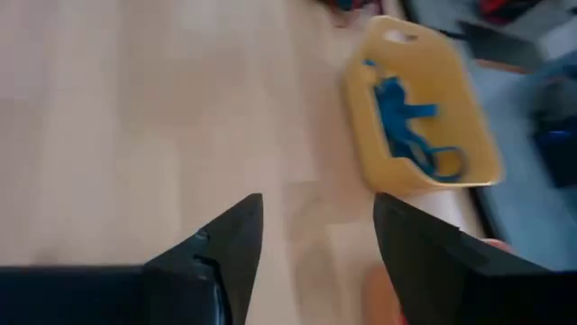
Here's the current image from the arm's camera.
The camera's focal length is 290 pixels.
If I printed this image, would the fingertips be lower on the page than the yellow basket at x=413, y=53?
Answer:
yes
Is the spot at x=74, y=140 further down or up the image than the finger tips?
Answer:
up
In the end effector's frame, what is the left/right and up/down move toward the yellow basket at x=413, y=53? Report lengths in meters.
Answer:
right 0.157, up 0.053
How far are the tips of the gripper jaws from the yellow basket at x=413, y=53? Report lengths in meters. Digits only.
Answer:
0.360
